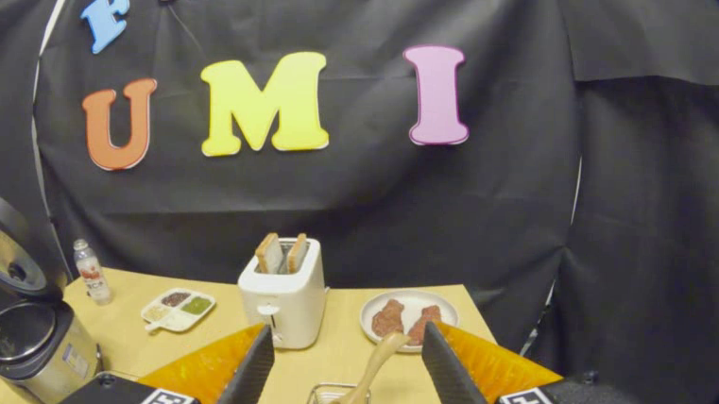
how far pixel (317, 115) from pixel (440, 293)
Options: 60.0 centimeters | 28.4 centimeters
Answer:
60.0 centimeters
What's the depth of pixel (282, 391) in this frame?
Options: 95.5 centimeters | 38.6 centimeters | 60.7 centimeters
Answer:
38.6 centimeters
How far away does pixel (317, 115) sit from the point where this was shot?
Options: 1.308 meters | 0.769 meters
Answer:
0.769 meters
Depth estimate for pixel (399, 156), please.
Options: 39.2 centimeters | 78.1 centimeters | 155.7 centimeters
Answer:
78.1 centimeters
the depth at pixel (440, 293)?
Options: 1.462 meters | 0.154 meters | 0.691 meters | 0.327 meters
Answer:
0.691 meters
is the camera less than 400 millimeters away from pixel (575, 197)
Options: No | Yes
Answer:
No
